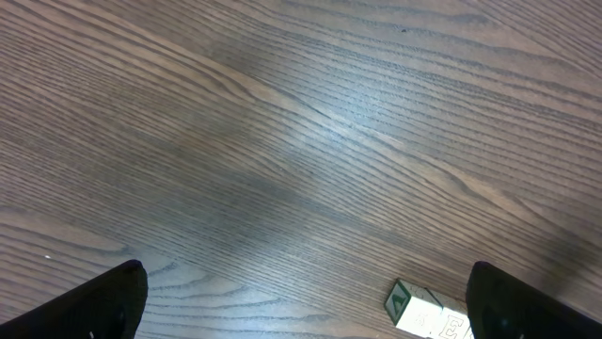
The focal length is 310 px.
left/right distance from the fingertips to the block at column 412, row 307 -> 3.5 in to the right.
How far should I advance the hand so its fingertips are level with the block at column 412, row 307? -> Approx. 4.0 in.
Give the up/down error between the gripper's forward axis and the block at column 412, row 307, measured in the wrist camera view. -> 5.3 in down.
